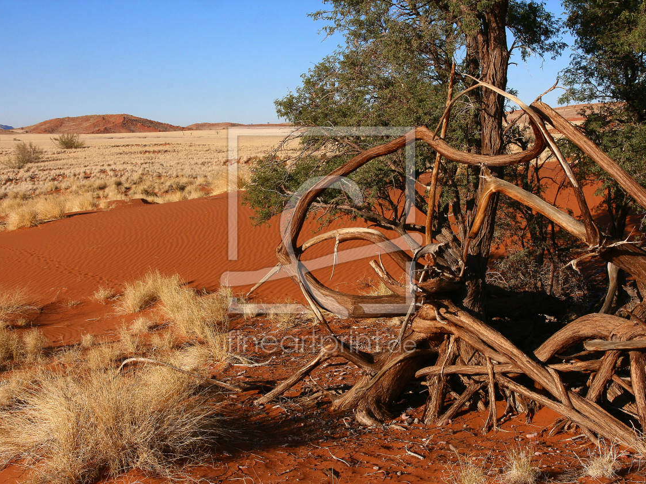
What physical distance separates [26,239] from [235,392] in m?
13.6

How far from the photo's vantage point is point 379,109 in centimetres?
694

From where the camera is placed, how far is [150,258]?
1343 cm

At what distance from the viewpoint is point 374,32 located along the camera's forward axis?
6.96 m

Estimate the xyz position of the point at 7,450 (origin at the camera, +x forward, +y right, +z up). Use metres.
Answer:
(3.74, -2.43, -1.61)

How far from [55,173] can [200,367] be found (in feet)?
105

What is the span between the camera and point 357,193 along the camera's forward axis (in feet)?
22.6

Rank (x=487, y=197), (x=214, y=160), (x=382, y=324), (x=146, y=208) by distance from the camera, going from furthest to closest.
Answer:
(x=214, y=160), (x=146, y=208), (x=382, y=324), (x=487, y=197)

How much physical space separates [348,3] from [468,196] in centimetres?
349

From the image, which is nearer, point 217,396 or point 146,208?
point 217,396

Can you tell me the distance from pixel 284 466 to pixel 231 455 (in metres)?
0.45

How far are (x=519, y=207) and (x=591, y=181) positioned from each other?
2.18m

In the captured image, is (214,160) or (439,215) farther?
(214,160)

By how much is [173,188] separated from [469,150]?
21600 millimetres

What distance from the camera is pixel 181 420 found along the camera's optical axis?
382cm

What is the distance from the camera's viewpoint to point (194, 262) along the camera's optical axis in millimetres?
12926

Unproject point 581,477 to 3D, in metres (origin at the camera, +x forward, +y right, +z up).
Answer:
(3.19, 1.69, -1.54)

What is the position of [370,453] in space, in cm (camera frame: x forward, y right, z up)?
(383, 37, -167)

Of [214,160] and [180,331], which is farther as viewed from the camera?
[214,160]

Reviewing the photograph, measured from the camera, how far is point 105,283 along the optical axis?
37.8 feet

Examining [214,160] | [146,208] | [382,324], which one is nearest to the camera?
[382,324]

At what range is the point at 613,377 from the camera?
3.95m

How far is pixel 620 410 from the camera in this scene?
3981mm
